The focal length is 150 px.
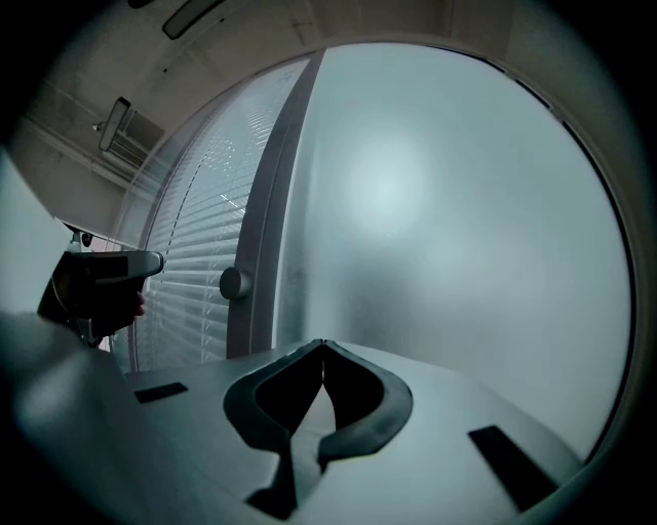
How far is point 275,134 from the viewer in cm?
19.9

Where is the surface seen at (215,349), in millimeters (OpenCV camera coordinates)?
(-149, 116, 165)

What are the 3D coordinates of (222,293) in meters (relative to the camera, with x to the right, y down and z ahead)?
(-0.103, 0.030, 0.136)

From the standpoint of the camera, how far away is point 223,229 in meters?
0.205

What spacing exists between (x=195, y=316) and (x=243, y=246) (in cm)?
15.0

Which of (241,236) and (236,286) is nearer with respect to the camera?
(236,286)

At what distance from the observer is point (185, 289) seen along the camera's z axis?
0.207 m

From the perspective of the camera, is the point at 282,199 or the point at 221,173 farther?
the point at 221,173

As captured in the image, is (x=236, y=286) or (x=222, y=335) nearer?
(x=236, y=286)

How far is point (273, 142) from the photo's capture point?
7.62 inches

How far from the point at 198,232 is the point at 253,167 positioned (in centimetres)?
14.9

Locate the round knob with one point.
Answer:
(234, 284)

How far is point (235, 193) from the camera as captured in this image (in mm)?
216

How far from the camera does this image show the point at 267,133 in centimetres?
23.5

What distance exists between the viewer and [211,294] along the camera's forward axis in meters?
0.185

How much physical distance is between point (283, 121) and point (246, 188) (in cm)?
13.7

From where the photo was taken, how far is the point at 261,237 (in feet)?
0.512

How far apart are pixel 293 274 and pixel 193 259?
7.59 inches
